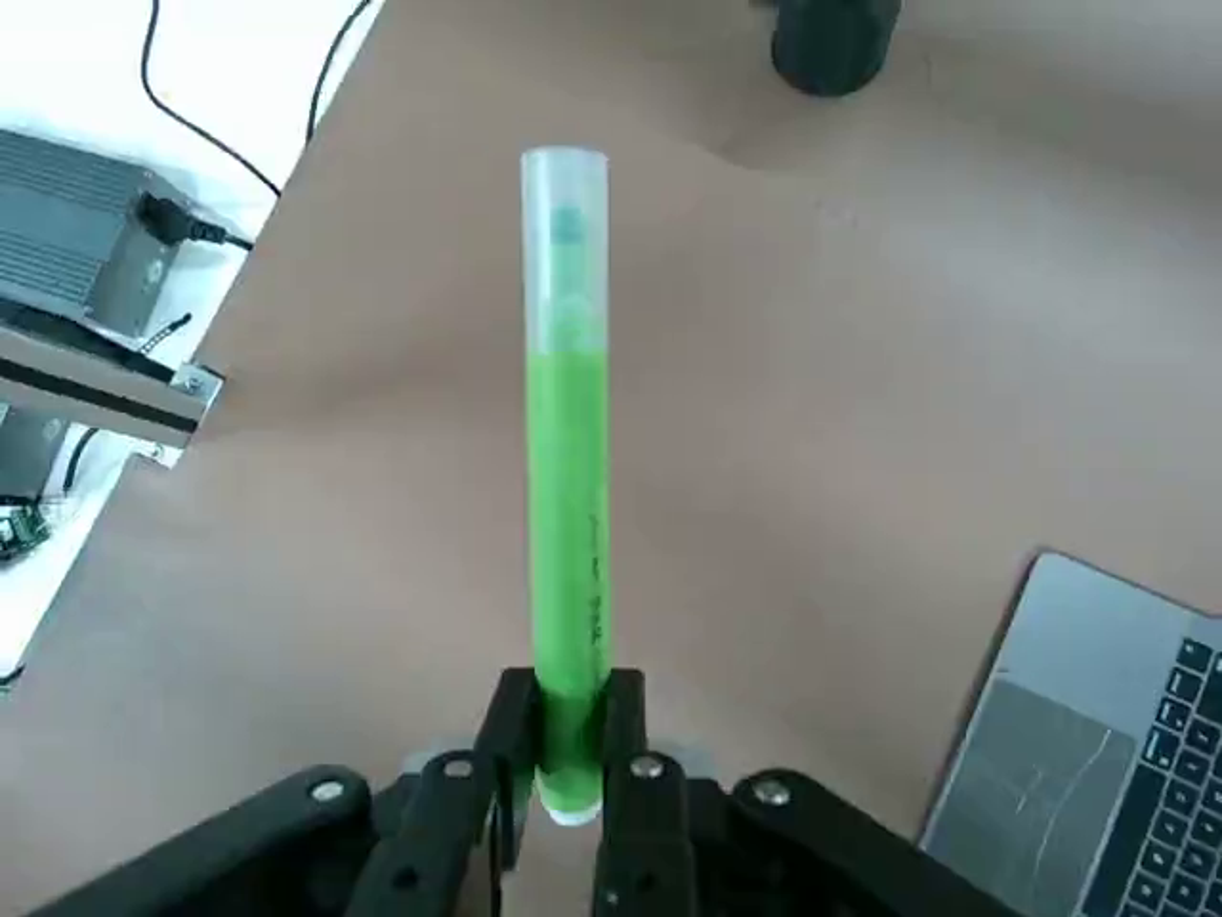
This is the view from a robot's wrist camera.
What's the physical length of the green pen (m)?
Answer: roughly 0.129 m
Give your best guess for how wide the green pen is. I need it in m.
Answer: roughly 0.014 m
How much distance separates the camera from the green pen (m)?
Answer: roughly 0.126 m
